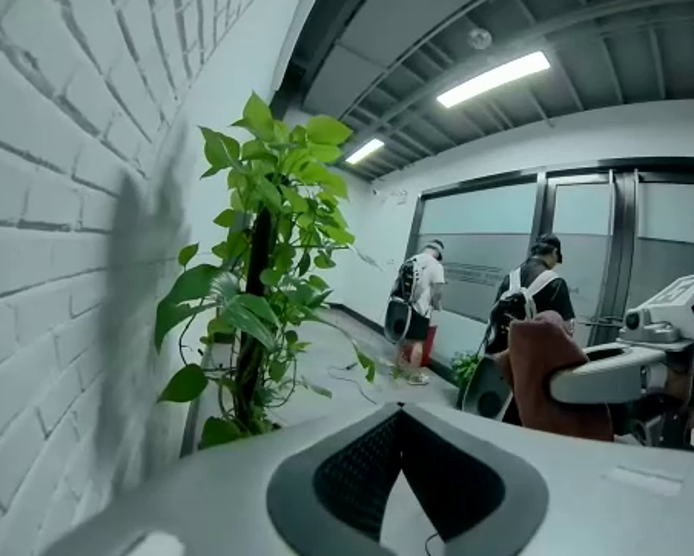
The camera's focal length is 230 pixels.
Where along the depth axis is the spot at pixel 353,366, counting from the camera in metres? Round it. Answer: The depth is 2.6 metres.
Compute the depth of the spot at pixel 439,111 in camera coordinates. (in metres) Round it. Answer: Close to 2.6 metres.
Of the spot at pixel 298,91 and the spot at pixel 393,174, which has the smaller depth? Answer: Closer: the spot at pixel 298,91
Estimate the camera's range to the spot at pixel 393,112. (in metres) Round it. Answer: Close to 2.8 metres.
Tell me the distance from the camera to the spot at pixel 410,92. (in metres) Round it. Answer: About 2.5 metres from the camera.
